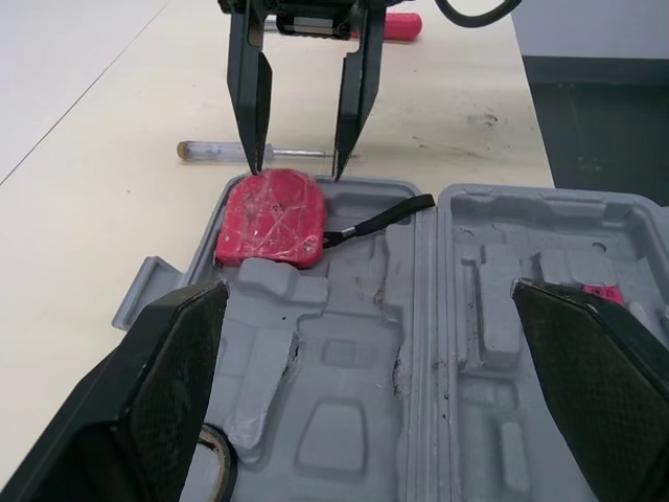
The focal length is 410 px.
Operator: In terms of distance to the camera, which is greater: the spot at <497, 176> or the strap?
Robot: the spot at <497, 176>
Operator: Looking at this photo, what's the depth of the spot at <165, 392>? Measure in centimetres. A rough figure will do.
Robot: 6 centimetres
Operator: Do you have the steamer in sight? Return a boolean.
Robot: false
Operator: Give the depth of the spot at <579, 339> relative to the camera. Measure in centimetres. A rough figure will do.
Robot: 7 centimetres
